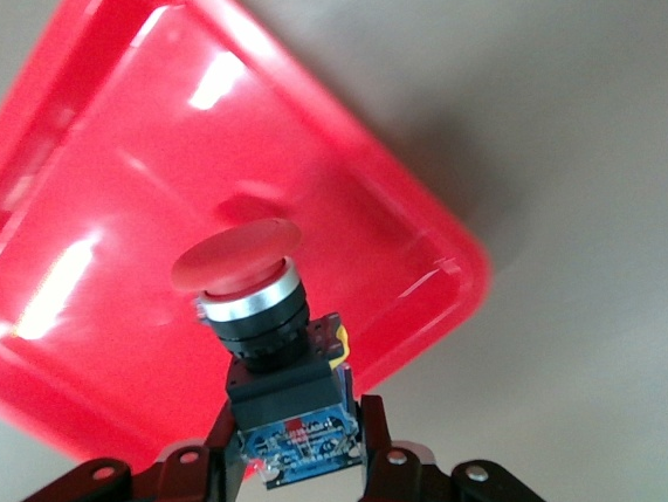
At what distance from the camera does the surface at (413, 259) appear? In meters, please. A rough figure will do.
about 0.28 meters

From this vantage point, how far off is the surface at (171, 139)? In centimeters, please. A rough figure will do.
about 26 centimeters

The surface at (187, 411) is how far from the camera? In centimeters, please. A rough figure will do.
about 35 centimeters

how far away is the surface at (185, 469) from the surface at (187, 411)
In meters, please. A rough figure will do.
about 0.27 meters

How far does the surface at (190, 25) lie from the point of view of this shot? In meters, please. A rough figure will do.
about 0.23 meters

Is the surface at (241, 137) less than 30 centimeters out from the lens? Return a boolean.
true

